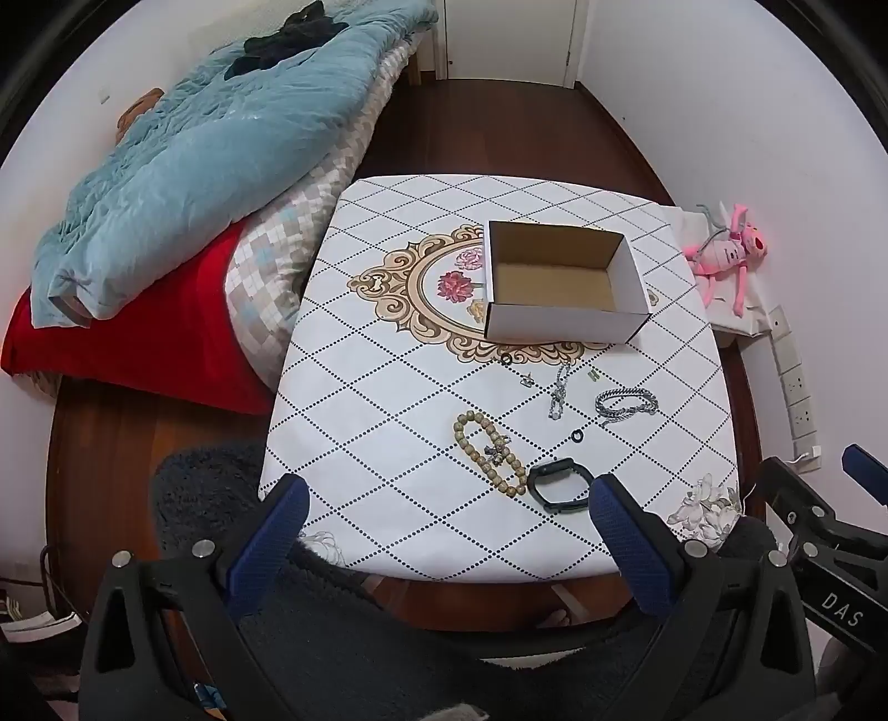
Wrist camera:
For my lab report, what is the width of the jewelry near (x=473, y=416)? Answer: 3.5 centimeters
I'd like to know which is nearer the camera: the jewelry near (x=473, y=416) or the white cardboard box near (x=556, y=284). Answer: the jewelry
Distance of the red sheet near (x=171, y=341) from the lens? Answer: 42.0 centimeters
What's the end-to-end length of the jewelry near (x=473, y=416)? Answer: 10.0 centimeters
Please give distance of the red sheet near (x=171, y=341) from the jewelry near (x=473, y=416). Answer: 49.3 centimeters
